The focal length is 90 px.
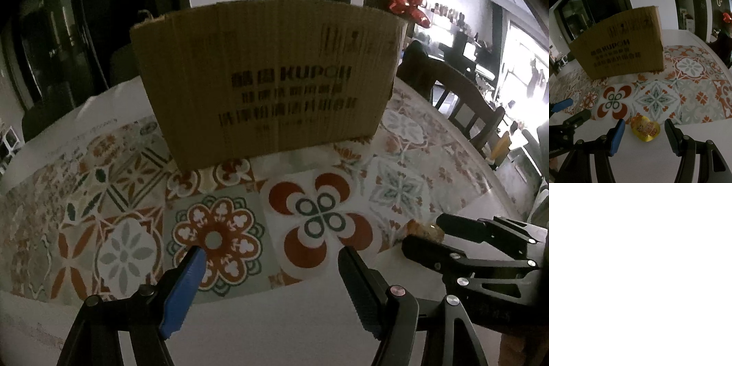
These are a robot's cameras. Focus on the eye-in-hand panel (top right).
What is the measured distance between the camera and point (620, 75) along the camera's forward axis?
0.23m

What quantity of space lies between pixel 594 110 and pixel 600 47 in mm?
144

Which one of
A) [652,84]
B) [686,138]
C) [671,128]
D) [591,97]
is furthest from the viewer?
[591,97]

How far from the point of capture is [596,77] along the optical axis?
0.806 ft

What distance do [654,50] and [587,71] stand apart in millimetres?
200

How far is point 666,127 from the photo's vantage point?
9.8cm

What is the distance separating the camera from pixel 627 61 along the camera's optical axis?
18.7 cm

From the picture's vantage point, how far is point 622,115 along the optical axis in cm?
15.6

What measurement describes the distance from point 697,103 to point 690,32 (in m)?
0.50

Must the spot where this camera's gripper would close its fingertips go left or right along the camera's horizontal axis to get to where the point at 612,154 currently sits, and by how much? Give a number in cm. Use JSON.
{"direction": "left", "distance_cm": 3.2}

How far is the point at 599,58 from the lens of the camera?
7.29 inches

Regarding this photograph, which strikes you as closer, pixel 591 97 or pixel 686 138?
pixel 686 138

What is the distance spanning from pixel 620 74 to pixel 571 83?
0.31 meters

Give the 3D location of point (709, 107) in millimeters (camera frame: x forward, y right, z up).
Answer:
(119, 125, -27)

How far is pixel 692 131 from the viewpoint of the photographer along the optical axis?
0.350 feet

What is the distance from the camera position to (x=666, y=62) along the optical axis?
0.722 feet

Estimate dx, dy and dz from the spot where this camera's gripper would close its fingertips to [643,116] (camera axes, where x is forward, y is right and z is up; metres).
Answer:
(0.002, -0.004, 0.006)

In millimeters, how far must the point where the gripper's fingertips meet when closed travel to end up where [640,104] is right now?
42

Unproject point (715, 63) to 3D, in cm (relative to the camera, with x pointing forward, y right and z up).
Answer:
(17.9, 22.6, 9.2)

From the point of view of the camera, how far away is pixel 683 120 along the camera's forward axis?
4.80 inches

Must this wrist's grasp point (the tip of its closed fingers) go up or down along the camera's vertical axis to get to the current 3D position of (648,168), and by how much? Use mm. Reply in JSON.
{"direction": "down", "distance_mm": 66}

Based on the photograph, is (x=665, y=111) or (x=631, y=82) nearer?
(x=665, y=111)

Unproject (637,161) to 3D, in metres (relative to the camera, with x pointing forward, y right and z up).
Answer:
(0.100, -0.006, -0.104)

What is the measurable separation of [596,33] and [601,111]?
167 mm

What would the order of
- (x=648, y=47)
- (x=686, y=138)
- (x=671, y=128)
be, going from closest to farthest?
(x=686, y=138), (x=671, y=128), (x=648, y=47)

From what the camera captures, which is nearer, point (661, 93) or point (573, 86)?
point (661, 93)

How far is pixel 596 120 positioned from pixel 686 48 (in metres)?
0.35
